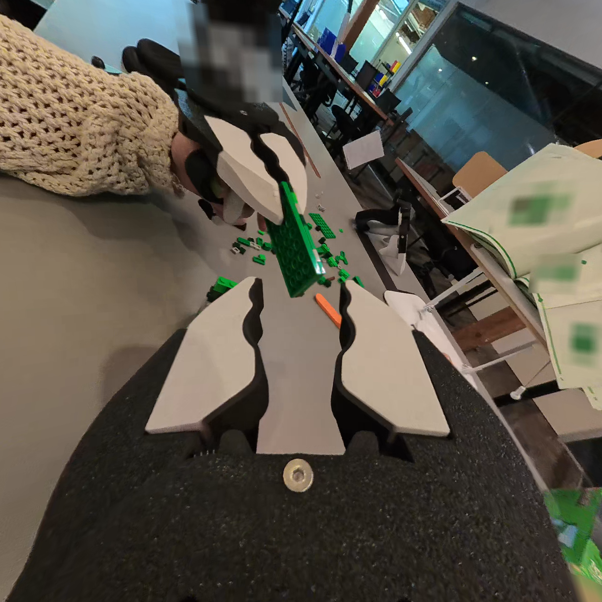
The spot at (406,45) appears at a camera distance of 185 inches.
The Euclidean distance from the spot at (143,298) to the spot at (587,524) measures 21 inches.
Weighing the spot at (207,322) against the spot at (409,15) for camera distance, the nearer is the spot at (207,322).
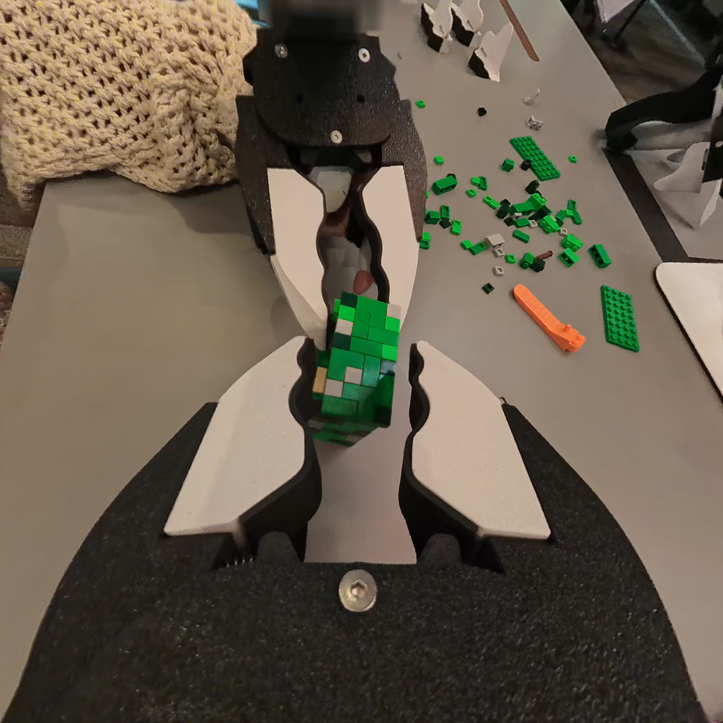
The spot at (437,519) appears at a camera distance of 3 inches.
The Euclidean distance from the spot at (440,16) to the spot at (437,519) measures 26 inches.
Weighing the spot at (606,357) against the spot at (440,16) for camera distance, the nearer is the spot at (606,357).
